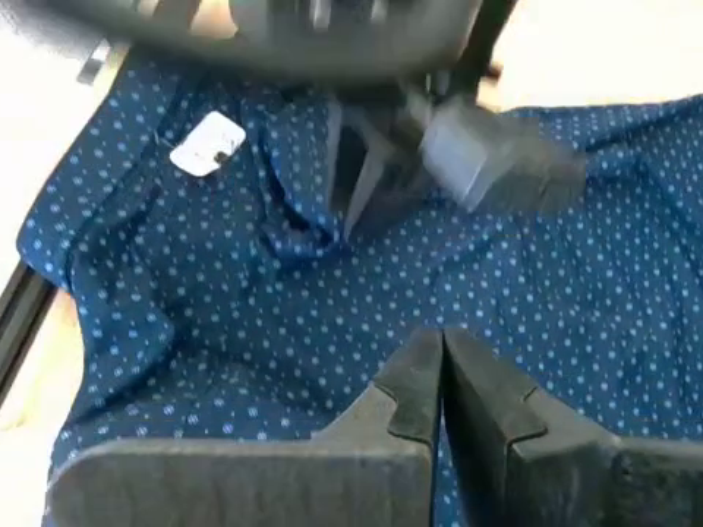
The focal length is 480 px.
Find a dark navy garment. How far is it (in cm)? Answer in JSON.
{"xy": [670, 300], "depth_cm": 39.5}
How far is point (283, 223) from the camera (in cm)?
33.6
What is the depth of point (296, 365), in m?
0.327
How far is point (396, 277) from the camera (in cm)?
35.4
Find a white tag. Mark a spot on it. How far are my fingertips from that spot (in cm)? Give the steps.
Where the fingertips would meet: at (446, 350), depth ≈ 11.0 cm
White tag: at (214, 139), depth ≈ 35.3 cm
Ahead = object depth - fingertip depth = 35.3 - 11.0 = 24.3 cm
Right of the fingertips ≈ -15.0 cm
Down from the fingertips ≈ -11.5 cm
Straight-line distance = √(ahead² + right² + down²) = √(24.3² + (-15.0)² + (-11.5)²) = 30.8 cm
